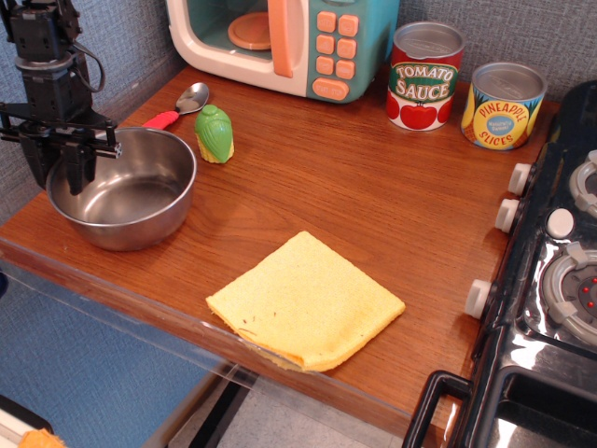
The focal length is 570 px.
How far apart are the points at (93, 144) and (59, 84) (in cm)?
5.1
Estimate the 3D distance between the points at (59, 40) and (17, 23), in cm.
2.9
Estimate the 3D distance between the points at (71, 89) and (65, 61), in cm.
2.6
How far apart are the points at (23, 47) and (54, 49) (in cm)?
2.1
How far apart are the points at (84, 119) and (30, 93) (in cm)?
4.1
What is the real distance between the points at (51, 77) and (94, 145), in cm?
6.0
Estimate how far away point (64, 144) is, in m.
0.455
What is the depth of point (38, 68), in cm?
40.5
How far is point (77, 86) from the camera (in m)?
0.446
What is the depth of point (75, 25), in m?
0.426
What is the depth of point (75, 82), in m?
0.441
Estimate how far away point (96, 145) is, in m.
0.448
